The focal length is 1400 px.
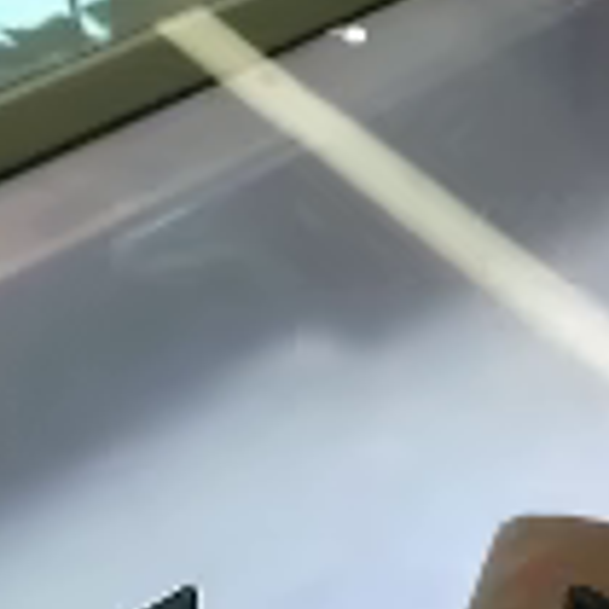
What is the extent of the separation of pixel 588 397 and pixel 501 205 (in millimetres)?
161

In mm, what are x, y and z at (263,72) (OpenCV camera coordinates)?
(-27, -158, 964)

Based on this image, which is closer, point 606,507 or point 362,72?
point 606,507

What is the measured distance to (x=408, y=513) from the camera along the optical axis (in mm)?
692

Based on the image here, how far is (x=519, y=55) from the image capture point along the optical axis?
964mm

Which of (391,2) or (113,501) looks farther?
(391,2)

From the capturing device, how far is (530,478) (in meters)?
0.704

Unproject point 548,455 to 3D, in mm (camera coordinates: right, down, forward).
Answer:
(126, 78, 714)

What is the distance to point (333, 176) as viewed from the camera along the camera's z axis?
0.882 m

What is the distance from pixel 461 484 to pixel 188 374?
0.166m

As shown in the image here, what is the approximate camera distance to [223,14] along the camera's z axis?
1.008 m

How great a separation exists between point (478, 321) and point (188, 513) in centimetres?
20.3

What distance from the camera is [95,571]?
0.677 metres

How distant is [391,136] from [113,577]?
0.368m

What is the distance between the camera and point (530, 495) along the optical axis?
2.283ft

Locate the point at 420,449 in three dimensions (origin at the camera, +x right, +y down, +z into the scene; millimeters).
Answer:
(60, 75, 721)

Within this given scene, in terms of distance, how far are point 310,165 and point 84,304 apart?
178mm

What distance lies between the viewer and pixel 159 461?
725mm

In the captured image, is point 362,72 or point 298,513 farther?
point 362,72

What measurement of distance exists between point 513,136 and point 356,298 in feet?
0.584

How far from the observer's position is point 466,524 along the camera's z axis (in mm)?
686
